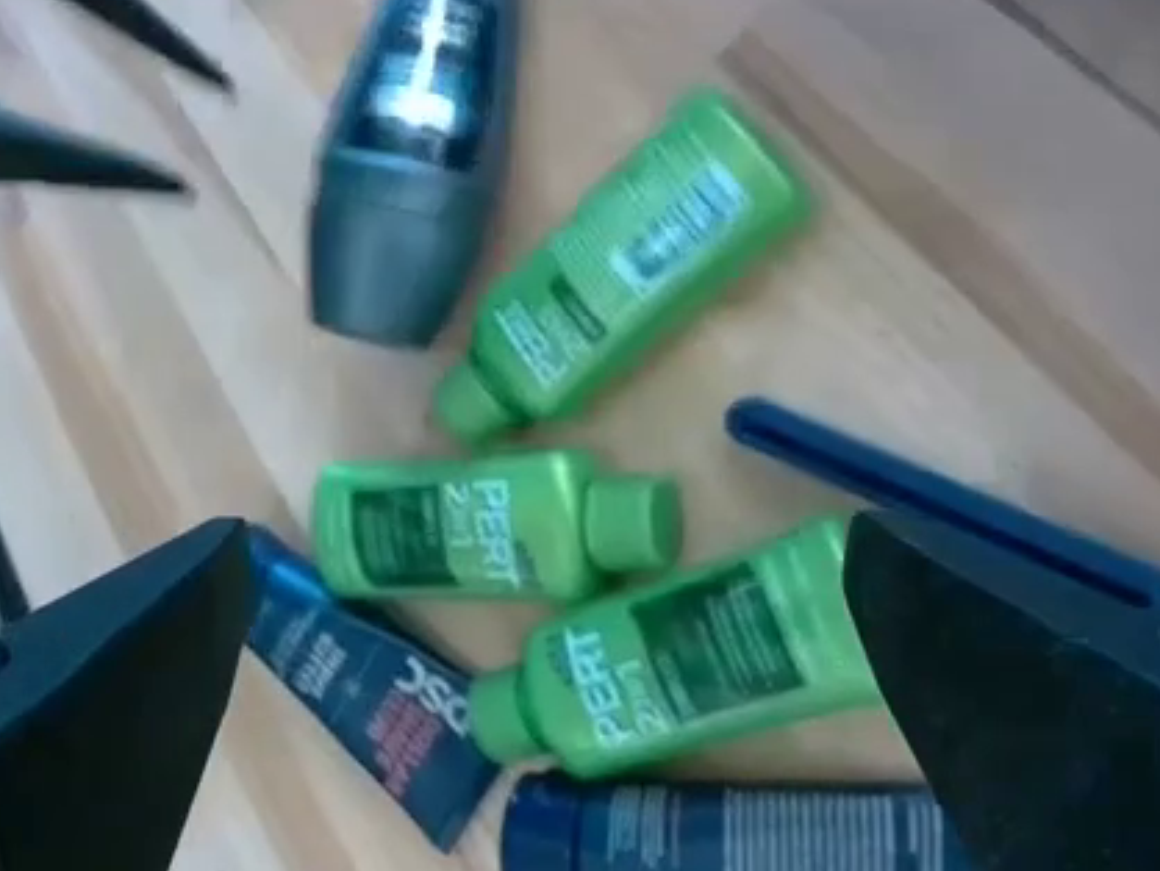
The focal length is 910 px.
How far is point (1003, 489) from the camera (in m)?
0.178
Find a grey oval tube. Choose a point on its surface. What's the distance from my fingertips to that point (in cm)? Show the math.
Where the fingertips would meet: at (573, 568), depth ~ 10.9 cm
Grey oval tube: at (406, 167), depth ~ 22.3 cm
Forward = object depth - fingertip depth = 22.3 - 10.9 = 11.4 cm
Right of the fingertips ~ -3.0 cm
Down from the fingertips ~ -7.9 cm
Straight-line distance = sqrt(forward**2 + right**2 + down**2) = sqrt(11.4**2 + (-3.0)**2 + (-7.9)**2) = 14.2 cm
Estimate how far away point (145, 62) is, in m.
0.341
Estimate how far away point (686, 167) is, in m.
0.190
